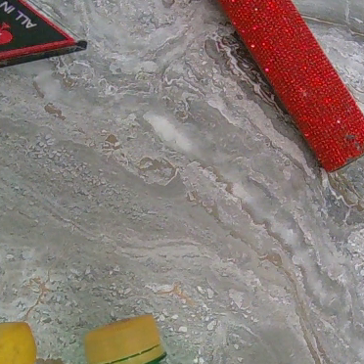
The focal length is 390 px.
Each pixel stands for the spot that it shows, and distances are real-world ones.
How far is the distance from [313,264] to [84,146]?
15.2 cm

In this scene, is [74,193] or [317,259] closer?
[74,193]

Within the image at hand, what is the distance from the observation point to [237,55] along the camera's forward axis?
26.4cm

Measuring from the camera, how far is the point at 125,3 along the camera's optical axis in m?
0.25

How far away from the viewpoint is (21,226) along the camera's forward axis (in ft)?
0.63

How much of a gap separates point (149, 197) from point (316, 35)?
190mm

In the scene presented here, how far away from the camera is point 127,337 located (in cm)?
15.0

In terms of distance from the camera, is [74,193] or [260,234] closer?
[74,193]

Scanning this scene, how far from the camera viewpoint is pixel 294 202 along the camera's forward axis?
0.791ft

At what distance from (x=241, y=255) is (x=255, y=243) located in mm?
13

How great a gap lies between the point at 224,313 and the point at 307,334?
0.177 ft

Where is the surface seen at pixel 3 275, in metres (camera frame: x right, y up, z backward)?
(-0.083, -0.044, -0.184)

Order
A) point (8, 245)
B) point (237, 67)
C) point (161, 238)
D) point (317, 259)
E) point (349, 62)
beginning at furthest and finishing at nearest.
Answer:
1. point (349, 62)
2. point (237, 67)
3. point (317, 259)
4. point (161, 238)
5. point (8, 245)

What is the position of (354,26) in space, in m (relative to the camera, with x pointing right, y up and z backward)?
(0.143, 0.130, -0.310)

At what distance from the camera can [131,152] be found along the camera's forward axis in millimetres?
220

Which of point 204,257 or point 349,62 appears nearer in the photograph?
point 204,257

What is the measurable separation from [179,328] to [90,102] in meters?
0.13

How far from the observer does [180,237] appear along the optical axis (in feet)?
0.70

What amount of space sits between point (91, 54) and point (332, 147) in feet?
0.51

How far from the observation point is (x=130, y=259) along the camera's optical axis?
7.95 inches

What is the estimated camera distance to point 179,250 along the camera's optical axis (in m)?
0.21

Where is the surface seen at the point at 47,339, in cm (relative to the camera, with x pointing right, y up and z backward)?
(-6.2, -7.3, -18.0)

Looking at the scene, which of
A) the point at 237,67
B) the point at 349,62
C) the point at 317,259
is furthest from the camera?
the point at 349,62
